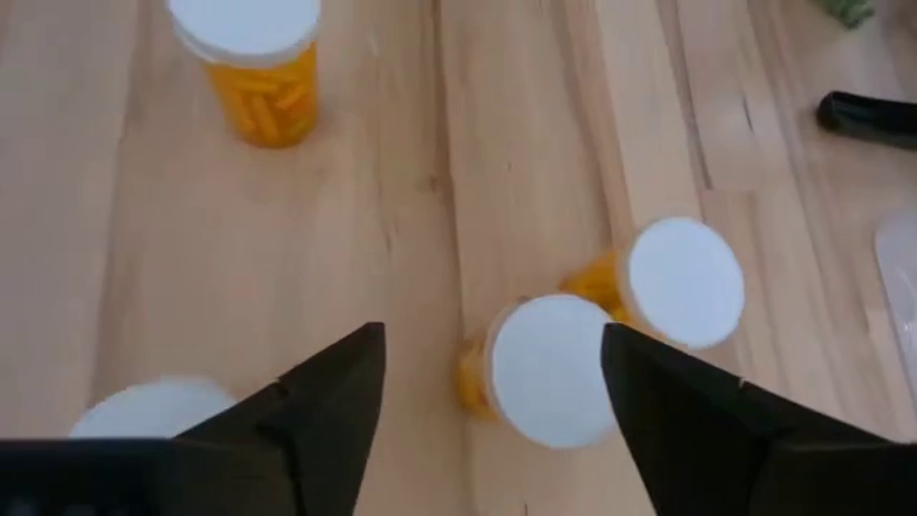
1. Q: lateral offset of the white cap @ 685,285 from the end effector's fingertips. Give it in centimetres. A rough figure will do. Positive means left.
-7
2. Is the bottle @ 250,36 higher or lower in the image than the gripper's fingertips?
higher
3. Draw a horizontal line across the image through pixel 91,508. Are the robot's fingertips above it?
yes
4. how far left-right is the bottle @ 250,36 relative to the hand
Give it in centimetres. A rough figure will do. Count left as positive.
+8
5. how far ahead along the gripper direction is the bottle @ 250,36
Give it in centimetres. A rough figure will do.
6
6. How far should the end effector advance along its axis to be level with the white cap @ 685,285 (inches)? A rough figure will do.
2
